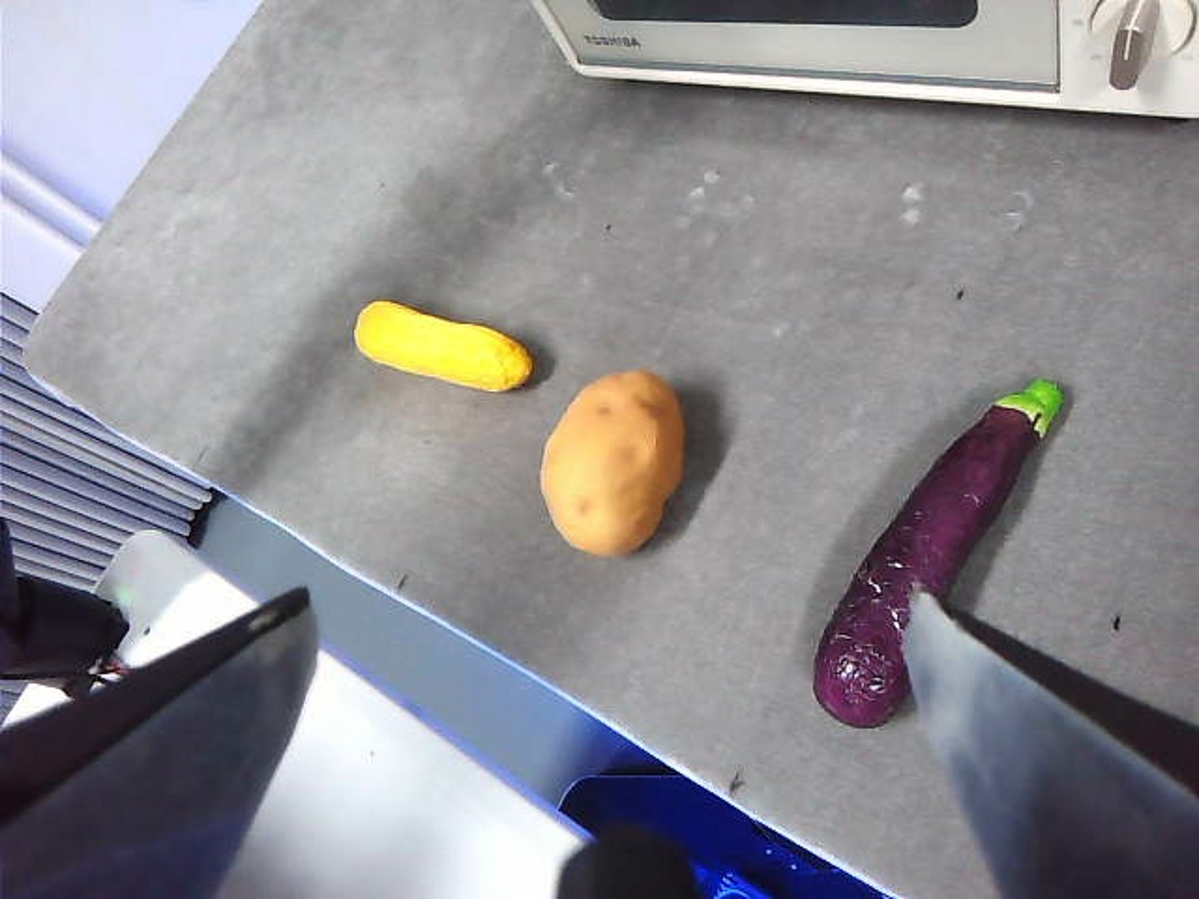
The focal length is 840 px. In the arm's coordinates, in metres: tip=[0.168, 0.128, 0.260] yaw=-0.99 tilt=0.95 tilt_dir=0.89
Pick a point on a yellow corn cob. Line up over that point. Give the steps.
Yellow corn cob: at (444, 345)
Spot straight below the gripper: (850, 805)
Gap right in the image ≈ -0.195 m
Gap up in the image ≈ 0.250 m
Image right, in the arm's axes = (cos(yaw), sin(yaw)) = (cos(-0.99), sin(-0.99)) = (0.549, -0.836)
Image up, in the arm's axes = (-sin(yaw), cos(yaw)) = (0.836, 0.549)
Move = gap right × image right + gap up × image up = -0.195 × (0.549, -0.836) + 0.250 × (0.836, 0.549) = (0.102, 0.300) m
Goal = tip + move = (0.168, 0.128) + (0.102, 0.300) = (0.270, 0.428) m
Distance to move = √(0.102² + 0.300²) = 0.317 m
Lined up already (within 0.02 m)? 0.317 ≥ 0.02, so no
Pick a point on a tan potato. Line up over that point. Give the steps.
Tan potato: at (611, 463)
Spot straight below the gripper: (850, 805)
Gap right in the image ≈ -0.081 m
Gap up in the image ≈ 0.139 m
Image right, in the arm's axes = (cos(yaw), sin(yaw)) = (cos(-0.99), sin(-0.99)) = (0.549, -0.836)
Image up, in the arm's axes = (-sin(yaw), cos(yaw)) = (0.836, 0.549)
Move = gap right × image right + gap up × image up = -0.081 × (0.549, -0.836) + 0.139 × (0.836, 0.549) = (0.072, 0.144) m
Goal = tip + move = (0.168, 0.128) + (0.072, 0.144) = (0.240, 0.272) m
Distance to move = √(0.072² + 0.144²) = 0.161 m
Lined up already (within 0.02 m)? 0.161 ≥ 0.02, so no
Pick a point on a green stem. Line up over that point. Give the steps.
Green stem: at (1036, 399)
Spot straight below the gripper: (850, 805)
Gap right in the image ≈ 0.098 m
Gap up in the image ≈ 0.147 m
Image right, in the arm's axes = (cos(yaw), sin(yaw)) = (cos(-0.99), sin(-0.99)) = (0.549, -0.836)
Image up, in the arm's axes = (-sin(yaw), cos(yaw)) = (0.836, 0.549)
Move = gap right × image right + gap up × image up = 0.098 × (0.549, -0.836) + 0.147 × (0.836, 0.549) = (0.177, -0.001) m
Goal = tip + move = (0.168, 0.128) + (0.177, -0.001) = (0.345, 0.127) m
Distance to move = √(0.177² + (-0.001)²) = 0.177 m
Lined up already (within 0.02 m)? 0.177 ≥ 0.02, so no
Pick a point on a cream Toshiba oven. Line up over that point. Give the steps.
Cream Toshiba oven: at (845, 40)
Spot straight below the gripper: (850, 805)
Gap right in the image ≈ 0.052 m
Gap up in the image ≈ 0.338 m
Image right, in the arm's axes = (cos(yaw), sin(yaw)) = (cos(-0.99), sin(-0.99)) = (0.549, -0.836)
Image up, in the arm's axes = (-sin(yaw), cos(yaw)) = (0.836, 0.549)
Move = gap right × image right + gap up × image up = 0.052 × (0.549, -0.836) + 0.338 × (0.836, 0.549) = (0.311, 0.142) m
Goal = tip + move = (0.168, 0.128) + (0.311, 0.142) = (0.479, 0.270) m
Distance to move = √(0.311² + 0.142²) = 0.342 m
Lined up already (within 0.02 m)? 0.342 ≥ 0.02, so no
